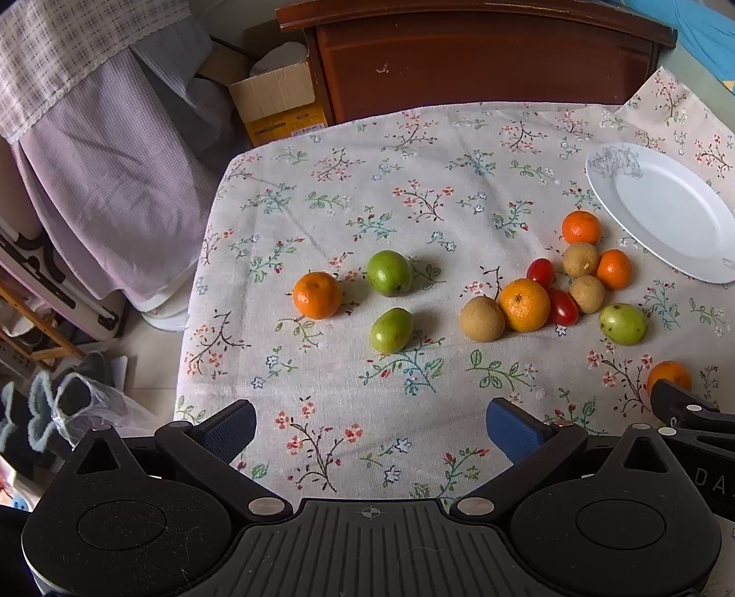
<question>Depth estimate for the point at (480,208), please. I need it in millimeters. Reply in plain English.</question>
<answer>That's 287 millimetres.</answer>
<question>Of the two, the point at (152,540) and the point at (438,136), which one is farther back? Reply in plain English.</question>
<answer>The point at (438,136), it's more distant.</answer>
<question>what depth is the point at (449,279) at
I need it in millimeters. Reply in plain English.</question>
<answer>It's 255 millimetres away.</answer>
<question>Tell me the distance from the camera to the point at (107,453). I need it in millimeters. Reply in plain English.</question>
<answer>I'd estimate 71 millimetres.</answer>
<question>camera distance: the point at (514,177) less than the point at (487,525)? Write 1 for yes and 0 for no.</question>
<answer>0</answer>
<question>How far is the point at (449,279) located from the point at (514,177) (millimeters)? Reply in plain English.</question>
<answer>About 143 millimetres, straight-line.</answer>
